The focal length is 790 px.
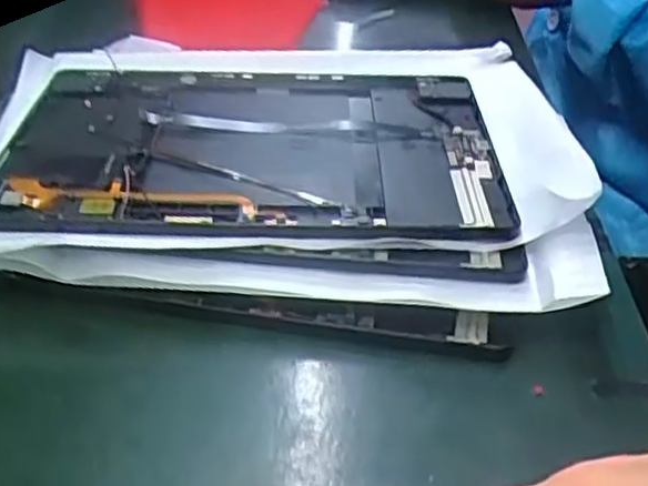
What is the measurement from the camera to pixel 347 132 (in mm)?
397

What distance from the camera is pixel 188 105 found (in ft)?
1.43

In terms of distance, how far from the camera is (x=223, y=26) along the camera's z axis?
0.58 metres

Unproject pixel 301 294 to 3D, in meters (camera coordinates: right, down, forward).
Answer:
(-0.009, 0.021, 0.322)

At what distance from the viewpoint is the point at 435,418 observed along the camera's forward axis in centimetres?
29.4

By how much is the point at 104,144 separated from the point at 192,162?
48 mm

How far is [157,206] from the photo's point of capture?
0.34 m

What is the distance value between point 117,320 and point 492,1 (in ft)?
1.70

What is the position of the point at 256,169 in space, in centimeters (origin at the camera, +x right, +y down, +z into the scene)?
(-3.2, -3.5, 37.0)

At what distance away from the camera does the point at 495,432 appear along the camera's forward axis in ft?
0.96

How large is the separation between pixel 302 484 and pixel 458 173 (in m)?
0.17

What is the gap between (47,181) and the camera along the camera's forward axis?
1.176 ft

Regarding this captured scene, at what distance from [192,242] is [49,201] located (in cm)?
7.1

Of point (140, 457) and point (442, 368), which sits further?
point (442, 368)

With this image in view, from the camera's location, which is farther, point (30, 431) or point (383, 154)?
point (383, 154)

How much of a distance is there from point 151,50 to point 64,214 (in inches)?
6.80

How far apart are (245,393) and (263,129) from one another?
0.15 metres

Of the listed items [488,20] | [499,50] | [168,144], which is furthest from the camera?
[488,20]

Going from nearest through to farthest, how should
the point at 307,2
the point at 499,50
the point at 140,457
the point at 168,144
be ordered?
the point at 140,457
the point at 168,144
the point at 499,50
the point at 307,2

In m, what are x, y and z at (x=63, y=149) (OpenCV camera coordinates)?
(-0.126, -0.045, 0.383)

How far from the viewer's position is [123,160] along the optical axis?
37.4 cm

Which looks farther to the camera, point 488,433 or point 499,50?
point 499,50

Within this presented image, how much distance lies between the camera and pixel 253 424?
0.29 meters
